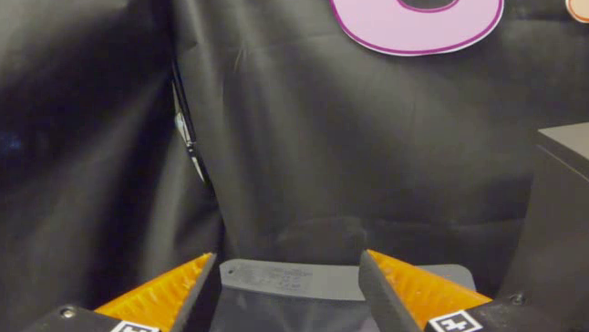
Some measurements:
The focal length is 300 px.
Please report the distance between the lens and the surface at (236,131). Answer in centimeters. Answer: 48.6 centimeters
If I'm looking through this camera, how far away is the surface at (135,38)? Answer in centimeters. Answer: 38.4 centimeters
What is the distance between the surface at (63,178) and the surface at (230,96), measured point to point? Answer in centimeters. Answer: 30.3 centimeters
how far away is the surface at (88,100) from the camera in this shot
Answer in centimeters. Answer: 34.5 centimeters
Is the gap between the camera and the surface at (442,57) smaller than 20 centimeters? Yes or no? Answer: No
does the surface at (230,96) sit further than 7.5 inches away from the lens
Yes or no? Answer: Yes
